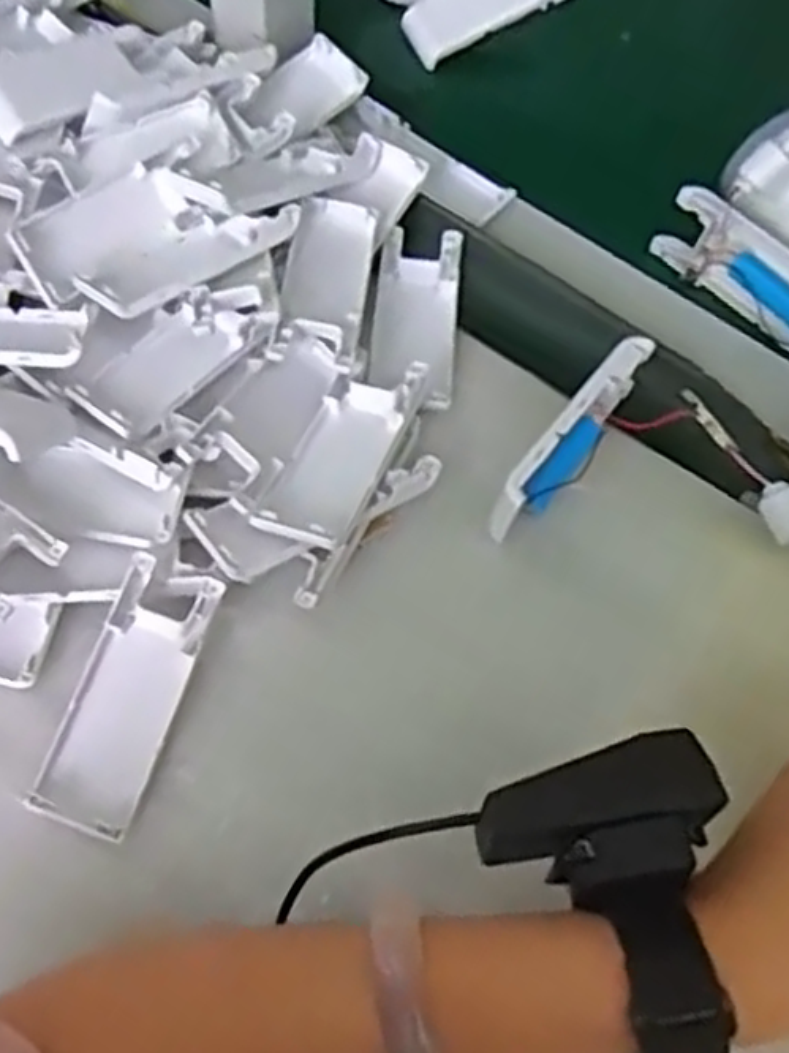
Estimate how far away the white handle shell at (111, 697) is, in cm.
38.9
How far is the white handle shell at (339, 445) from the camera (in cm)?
43.7
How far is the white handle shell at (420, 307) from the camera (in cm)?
48.4
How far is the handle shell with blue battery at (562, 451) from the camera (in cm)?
43.6
